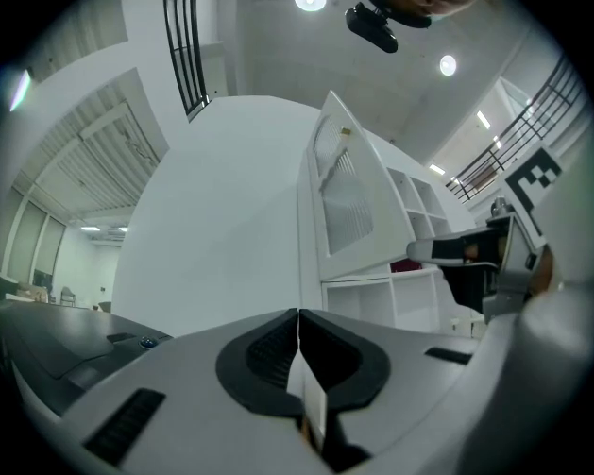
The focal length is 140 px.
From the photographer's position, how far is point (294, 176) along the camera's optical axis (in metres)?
0.94

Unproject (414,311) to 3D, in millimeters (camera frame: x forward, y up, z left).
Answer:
(679, -458, -727)

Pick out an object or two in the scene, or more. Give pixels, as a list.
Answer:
- door [346, 196]

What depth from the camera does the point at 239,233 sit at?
0.72 metres

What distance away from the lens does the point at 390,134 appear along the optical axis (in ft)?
13.98

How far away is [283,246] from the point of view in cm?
73.0

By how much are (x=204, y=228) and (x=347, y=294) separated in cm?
82.0

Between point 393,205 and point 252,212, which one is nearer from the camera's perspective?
point 393,205

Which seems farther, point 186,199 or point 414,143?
point 414,143

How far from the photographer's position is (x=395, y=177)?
0.81 meters

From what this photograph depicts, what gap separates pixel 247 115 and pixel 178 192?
1196 millimetres

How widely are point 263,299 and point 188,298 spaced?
14.27 inches

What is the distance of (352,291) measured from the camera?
2.176ft

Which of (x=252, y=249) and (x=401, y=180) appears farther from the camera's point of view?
(x=401, y=180)

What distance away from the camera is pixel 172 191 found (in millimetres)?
757

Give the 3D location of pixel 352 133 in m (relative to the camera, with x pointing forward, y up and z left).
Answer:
(0.272, 0.238, -0.127)

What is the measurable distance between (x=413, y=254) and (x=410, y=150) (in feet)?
21.88

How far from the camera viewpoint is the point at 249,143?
40.87 inches
